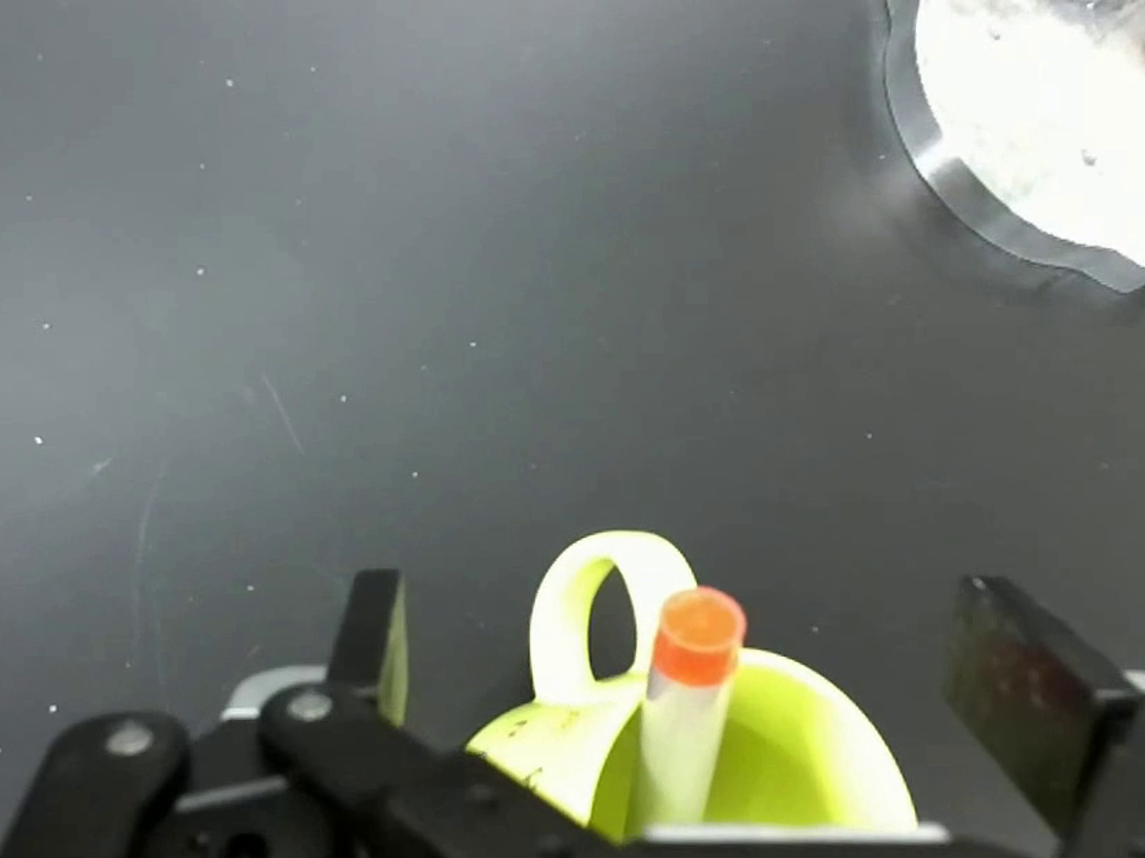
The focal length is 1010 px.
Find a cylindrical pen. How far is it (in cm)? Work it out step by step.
Position in the image: (693, 704)
Opposite edges: (644, 705), (725, 719)
Size in pixels = √((725 - 644)² + (719 - 705)²) = 82 px
Physical size ≈ 1.6 cm
Distance from the camera = focal length · physical size / size in pixels = 1010 · 1.6 / 82 = 19.7 cm
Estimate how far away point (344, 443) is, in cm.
30.7
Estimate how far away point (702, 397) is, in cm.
36.1
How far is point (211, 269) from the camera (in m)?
0.308
